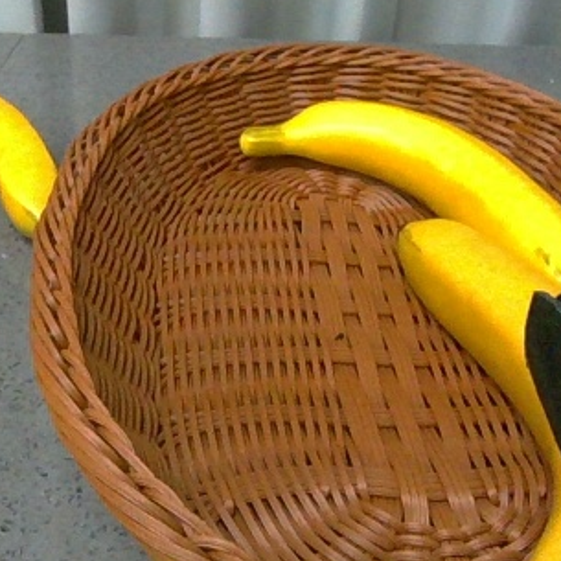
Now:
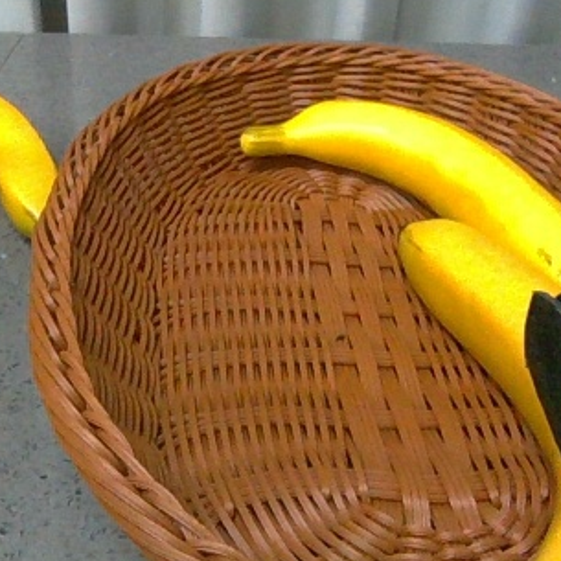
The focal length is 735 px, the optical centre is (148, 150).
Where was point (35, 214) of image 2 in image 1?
[36, 214]
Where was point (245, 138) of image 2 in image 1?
[244, 139]
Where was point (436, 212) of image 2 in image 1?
[435, 212]
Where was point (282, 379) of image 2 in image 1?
[281, 378]
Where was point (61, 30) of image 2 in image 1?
[62, 30]
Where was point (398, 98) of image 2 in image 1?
[396, 98]
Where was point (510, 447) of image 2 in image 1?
[508, 446]
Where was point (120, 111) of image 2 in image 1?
[120, 111]
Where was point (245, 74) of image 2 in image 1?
[244, 75]
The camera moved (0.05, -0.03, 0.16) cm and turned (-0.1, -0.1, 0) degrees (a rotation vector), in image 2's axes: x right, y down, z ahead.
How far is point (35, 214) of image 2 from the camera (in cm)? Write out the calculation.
In image 1: (36, 214)
Lens distortion: small
Without the rotation = (36, 214) rotated by (0.1, 0.1, 0) degrees = (37, 213)
Shift in x = 37 - 35 = 2 px, too small to triangulate
Estimated depth ≈ 35.7 cm
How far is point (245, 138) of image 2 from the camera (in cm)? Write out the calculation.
In image 1: (244, 139)
Lens distortion: small
Without the rotation = (244, 139) rotated by (0.1, 0.1, 0) degrees = (245, 138)
Shift in x = 245 - 245 = 0 px, too small to triangulate
Estimated depth ≈ 39.6 cm
